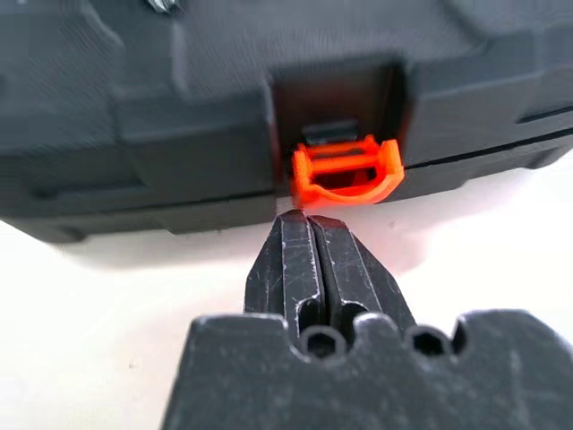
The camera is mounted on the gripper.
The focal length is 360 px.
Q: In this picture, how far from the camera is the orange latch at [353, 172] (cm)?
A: about 10.0 centimetres
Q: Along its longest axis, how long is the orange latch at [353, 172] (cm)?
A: about 2.8 centimetres
